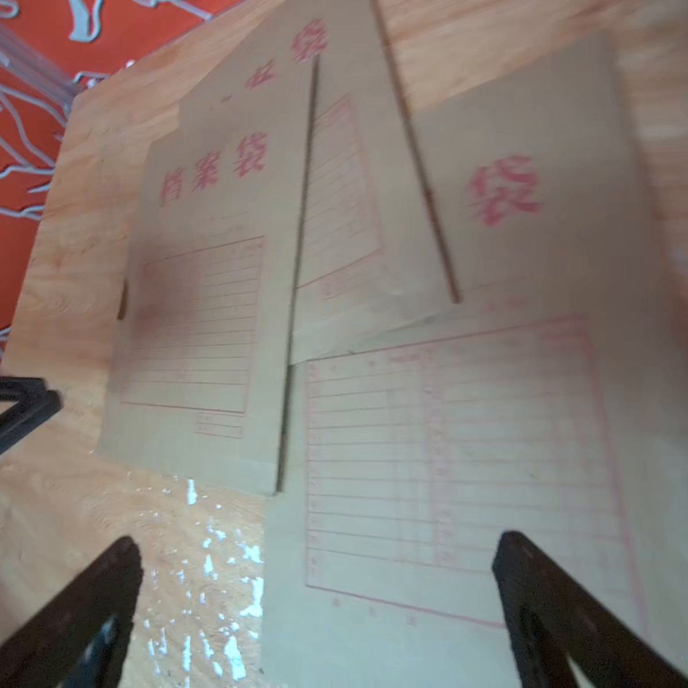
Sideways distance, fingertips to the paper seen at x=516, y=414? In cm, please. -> The sideways correction needed to align the end effector with the paper seen at x=516, y=414 is 10.1 centimetres to the right.
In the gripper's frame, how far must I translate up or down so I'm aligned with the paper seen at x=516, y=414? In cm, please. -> The TCP, moving up or down in gripper coordinates to center on the paper seen at x=516, y=414, needs to go 3.5 centimetres down.
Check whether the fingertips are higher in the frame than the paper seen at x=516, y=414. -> No.
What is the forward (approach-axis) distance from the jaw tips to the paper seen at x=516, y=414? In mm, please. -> The forward distance from the fingertips along the approach axis to the paper seen at x=516, y=414 is 99 millimetres.
